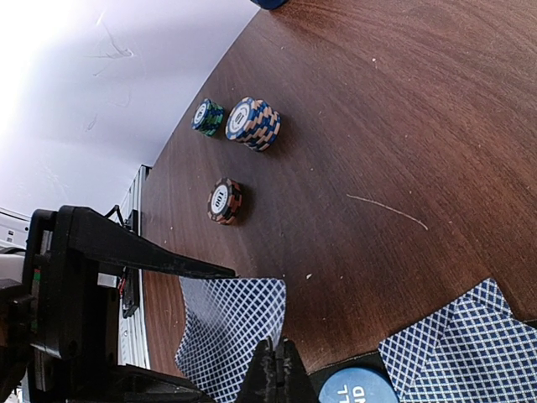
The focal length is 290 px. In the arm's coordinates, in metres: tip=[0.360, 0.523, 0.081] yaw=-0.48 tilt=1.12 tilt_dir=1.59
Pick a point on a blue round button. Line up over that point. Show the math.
Blue round button: at (353, 385)
Spot straight below the gripper: (361, 343)
Offset right in the image ≈ -0.003 m
Offset up in the image ≈ -0.022 m
Image right, in the arm's axes = (cos(yaw), sin(yaw)) = (cos(-0.48), sin(-0.48)) = (0.887, -0.462)
Image up, in the arm's axes = (-sin(yaw), cos(yaw)) = (0.462, 0.887)
Move = offset right · image right + offset up · image up = -0.003 · (0.887, -0.462) + (-0.022) · (0.462, 0.887) = (-0.013, -0.018) m
Goal = tip + move = (0.360, 0.523) + (-0.013, -0.018) = (0.347, 0.505) m
Distance to move = √((-0.013)² + (-0.018)²) = 0.022 m
Lined up before the move (within 0.02 m)? 0.022 ≥ 0.02, so no
